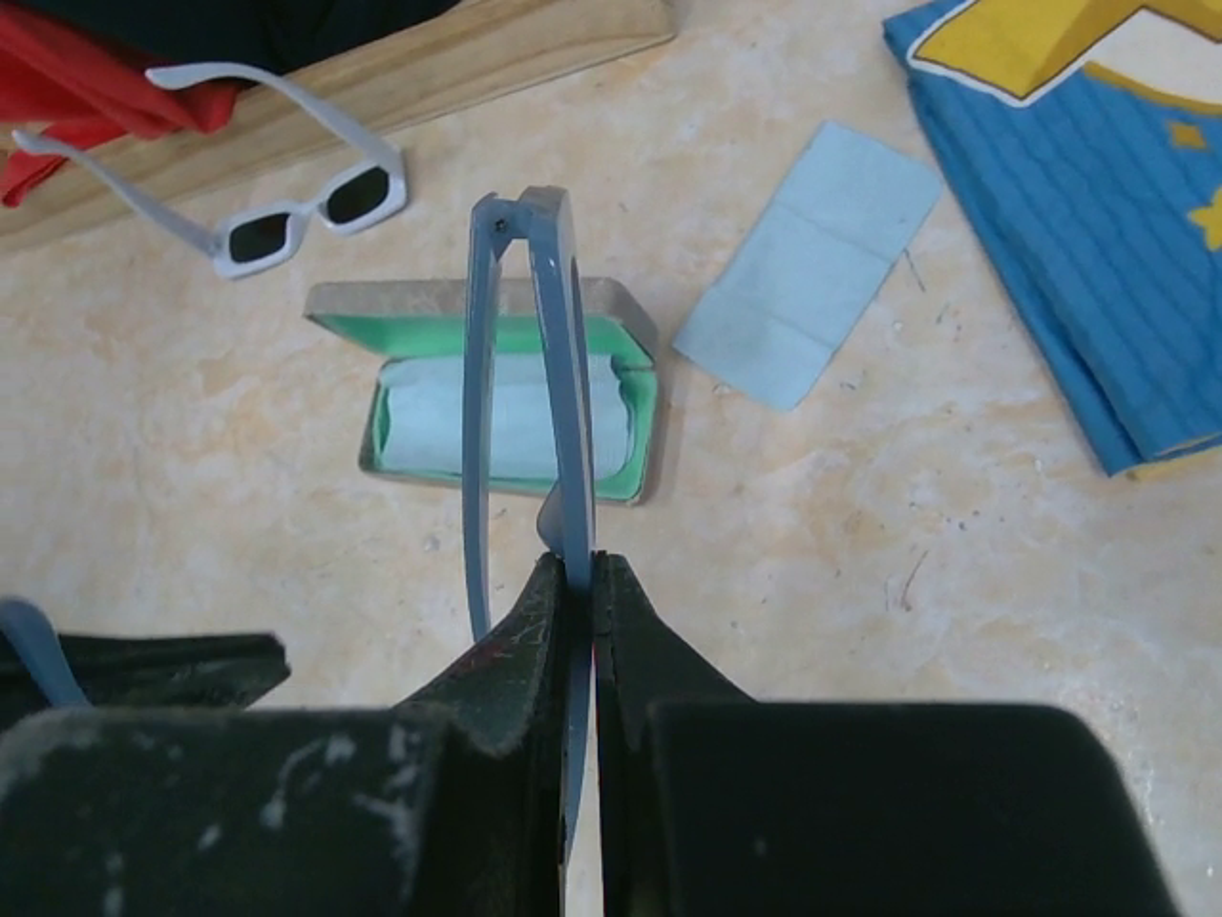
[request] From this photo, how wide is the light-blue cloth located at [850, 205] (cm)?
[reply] 6.8 cm
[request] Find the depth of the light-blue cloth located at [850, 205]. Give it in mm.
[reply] 356 mm
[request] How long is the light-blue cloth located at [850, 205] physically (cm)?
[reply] 13.7 cm
